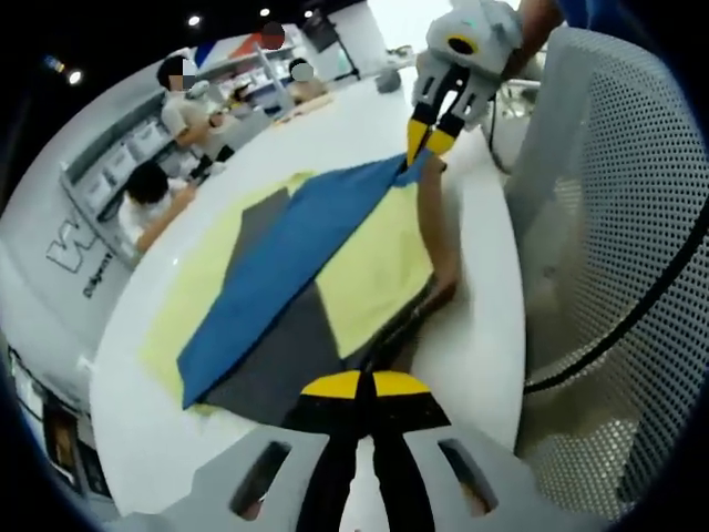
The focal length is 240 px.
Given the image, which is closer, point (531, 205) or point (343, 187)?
point (531, 205)

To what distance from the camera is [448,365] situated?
11.9cm

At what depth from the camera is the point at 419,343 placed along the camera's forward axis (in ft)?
0.440

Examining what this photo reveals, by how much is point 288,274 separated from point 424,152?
0.175 metres

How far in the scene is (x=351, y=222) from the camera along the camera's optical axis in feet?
0.739

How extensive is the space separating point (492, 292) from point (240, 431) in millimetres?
205

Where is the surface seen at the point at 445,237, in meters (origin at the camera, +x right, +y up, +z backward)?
(0.064, 0.023, -0.167)

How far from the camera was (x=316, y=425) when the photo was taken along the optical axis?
0.064 m

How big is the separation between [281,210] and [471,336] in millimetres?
278

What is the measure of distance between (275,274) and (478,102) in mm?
259

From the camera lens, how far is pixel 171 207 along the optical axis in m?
0.765

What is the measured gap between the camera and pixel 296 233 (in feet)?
0.818

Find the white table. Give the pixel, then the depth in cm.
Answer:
(476, 333), 12.4 cm

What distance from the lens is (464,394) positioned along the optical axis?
0.344 feet

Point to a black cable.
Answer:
[632,321]

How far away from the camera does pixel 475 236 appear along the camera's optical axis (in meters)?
0.167

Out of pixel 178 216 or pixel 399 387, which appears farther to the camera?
pixel 178 216

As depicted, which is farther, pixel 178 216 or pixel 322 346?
pixel 178 216

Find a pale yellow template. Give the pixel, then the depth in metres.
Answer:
[188,294], 0.276 metres

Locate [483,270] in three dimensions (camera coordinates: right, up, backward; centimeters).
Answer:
(8.5, -0.2, -14.7)
